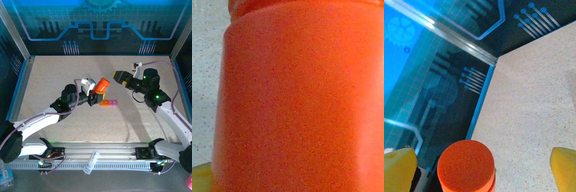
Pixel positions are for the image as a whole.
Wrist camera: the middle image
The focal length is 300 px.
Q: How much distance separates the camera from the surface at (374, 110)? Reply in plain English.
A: 5.9 cm from the camera.
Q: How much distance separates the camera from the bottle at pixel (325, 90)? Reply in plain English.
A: The depth is 5.9 cm.
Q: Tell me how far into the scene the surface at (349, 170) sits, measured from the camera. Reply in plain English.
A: Depth: 5.7 cm.
